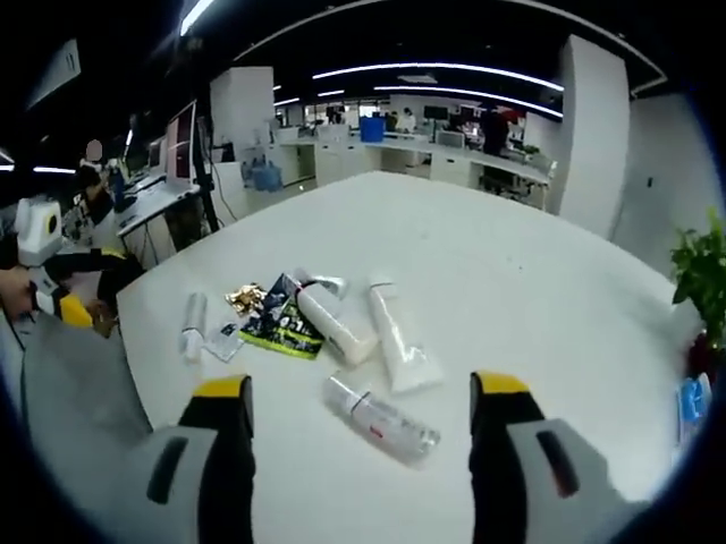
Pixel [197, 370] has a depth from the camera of 9 inches.
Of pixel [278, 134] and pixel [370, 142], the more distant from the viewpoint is pixel [278, 134].
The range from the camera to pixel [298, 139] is 124 inches.
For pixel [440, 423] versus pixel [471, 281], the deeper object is pixel [471, 281].
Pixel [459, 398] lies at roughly 8 inches from the camera.
